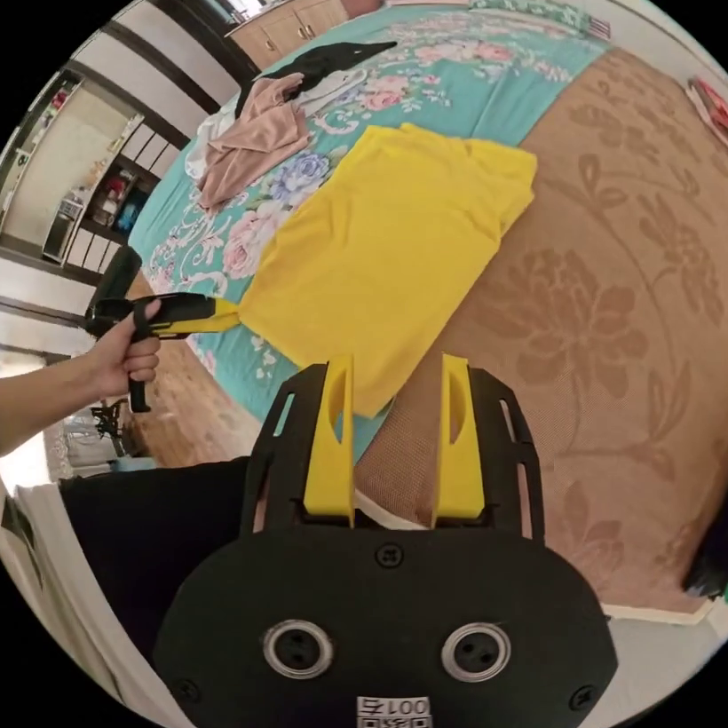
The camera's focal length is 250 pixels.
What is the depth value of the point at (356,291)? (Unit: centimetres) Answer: 32.8 cm
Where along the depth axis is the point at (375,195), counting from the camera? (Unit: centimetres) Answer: 34.7 cm
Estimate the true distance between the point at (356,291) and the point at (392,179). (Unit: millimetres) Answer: 212 mm
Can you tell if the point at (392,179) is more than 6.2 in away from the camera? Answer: Yes
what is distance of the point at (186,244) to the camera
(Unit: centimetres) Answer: 53.1 cm
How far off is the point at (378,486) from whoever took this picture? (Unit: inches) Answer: 11.4 in
